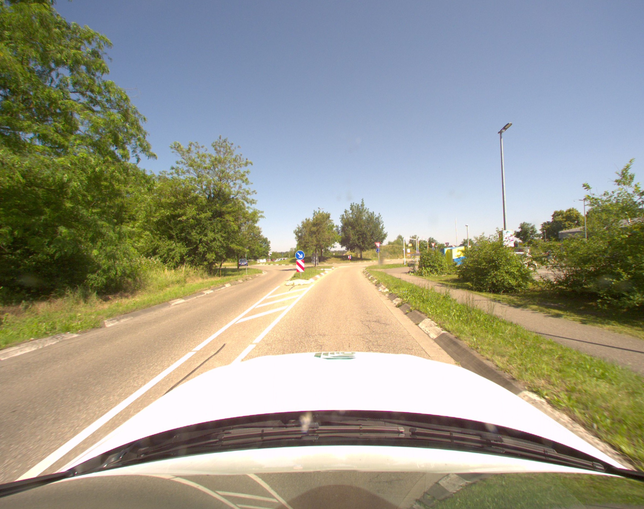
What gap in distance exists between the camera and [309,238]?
29007 millimetres

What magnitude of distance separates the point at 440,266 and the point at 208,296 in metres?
18.1

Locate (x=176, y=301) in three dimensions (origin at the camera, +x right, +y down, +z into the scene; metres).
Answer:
(-5.73, 1.82, 10.22)

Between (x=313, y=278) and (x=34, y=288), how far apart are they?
12.3m

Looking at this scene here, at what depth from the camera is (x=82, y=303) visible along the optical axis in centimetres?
907

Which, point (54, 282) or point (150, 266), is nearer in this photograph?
point (54, 282)

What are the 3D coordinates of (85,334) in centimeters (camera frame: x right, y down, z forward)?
(-551, 184, 614)

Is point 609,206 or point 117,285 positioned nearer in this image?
point 609,206

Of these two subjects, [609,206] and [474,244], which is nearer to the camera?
[609,206]

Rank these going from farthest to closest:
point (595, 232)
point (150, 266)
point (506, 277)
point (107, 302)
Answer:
point (150, 266) → point (506, 277) → point (107, 302) → point (595, 232)

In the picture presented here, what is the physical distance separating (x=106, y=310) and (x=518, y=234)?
8676 cm

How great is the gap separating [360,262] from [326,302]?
36.3m

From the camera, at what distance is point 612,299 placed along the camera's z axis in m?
6.07

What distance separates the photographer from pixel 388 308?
7281 millimetres

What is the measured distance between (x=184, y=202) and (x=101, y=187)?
12260mm

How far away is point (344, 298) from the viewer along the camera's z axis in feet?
29.8

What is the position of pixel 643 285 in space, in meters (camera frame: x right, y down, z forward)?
(8.44, 0.79, 6.31)

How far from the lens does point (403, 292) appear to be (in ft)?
28.7

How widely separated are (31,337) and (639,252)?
49.4ft

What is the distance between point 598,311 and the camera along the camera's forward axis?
7.00 m

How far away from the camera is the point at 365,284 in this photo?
44.1 feet

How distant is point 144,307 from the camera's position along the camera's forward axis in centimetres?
864

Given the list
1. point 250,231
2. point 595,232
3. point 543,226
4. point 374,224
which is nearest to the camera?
point 595,232
